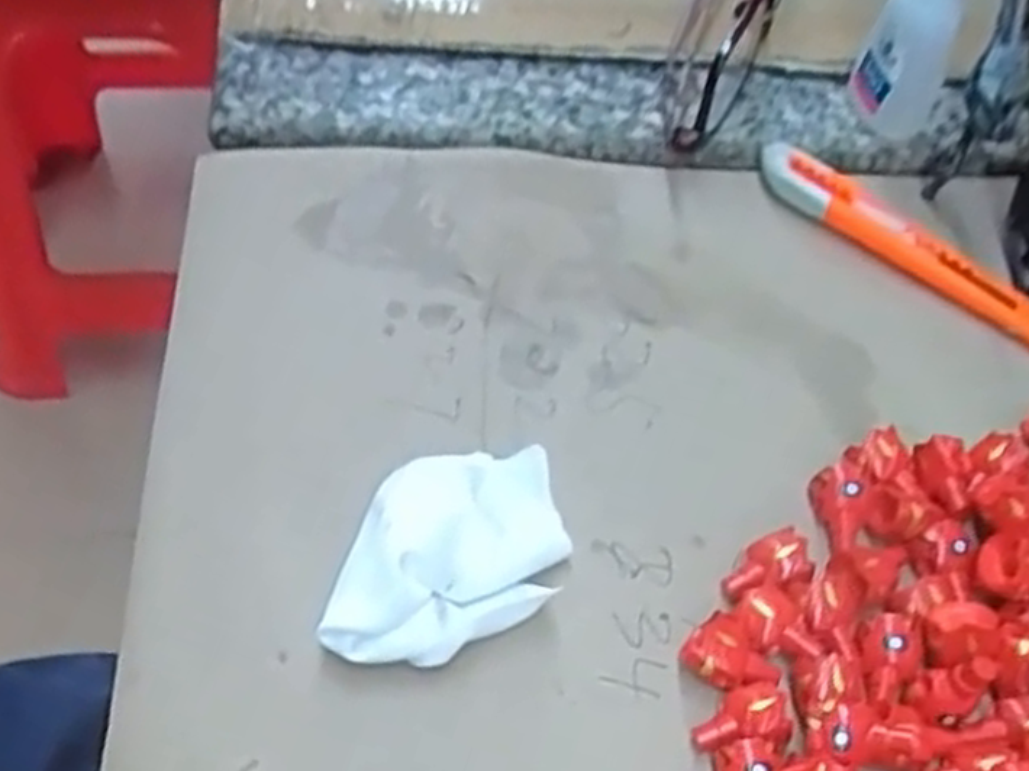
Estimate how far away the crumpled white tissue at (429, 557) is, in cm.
31.8
